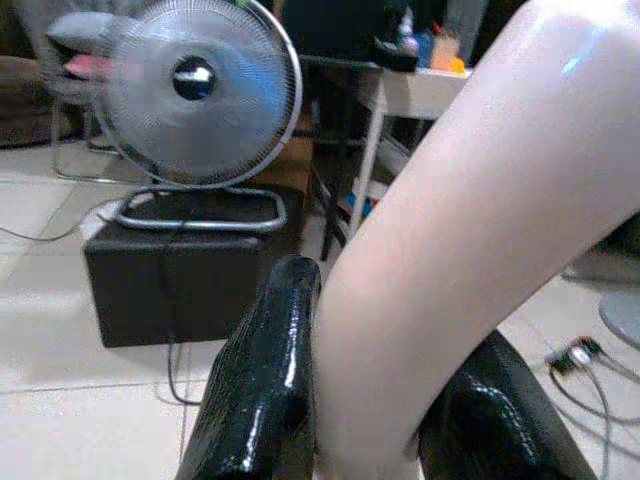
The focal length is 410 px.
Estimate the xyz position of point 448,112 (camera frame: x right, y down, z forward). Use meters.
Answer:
(0.020, -0.019, 0.063)

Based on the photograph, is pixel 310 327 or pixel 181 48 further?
pixel 181 48

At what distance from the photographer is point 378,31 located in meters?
1.059

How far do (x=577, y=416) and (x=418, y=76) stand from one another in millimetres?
928

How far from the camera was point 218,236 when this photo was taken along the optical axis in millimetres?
889

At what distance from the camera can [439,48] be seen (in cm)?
112.1

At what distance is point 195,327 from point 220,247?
23.3cm

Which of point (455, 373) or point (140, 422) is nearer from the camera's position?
point (455, 373)

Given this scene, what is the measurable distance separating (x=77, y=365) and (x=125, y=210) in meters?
0.359

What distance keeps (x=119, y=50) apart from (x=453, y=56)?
853mm

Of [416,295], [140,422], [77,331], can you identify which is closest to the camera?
[416,295]

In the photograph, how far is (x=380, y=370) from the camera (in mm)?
60

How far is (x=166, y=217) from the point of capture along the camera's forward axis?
2.959ft

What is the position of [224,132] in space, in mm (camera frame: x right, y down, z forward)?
(-201, -218, 860)

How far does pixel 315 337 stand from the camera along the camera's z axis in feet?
0.221

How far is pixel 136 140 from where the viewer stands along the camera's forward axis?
844 millimetres

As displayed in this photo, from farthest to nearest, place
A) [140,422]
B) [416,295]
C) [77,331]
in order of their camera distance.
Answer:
[77,331], [140,422], [416,295]

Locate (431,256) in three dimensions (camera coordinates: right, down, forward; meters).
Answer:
(0.016, 0.003, 0.056)

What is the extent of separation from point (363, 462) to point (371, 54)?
1.117 meters

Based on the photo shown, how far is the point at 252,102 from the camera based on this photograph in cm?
85.4

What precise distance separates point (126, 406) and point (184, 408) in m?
0.117

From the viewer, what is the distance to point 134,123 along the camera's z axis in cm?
83.6
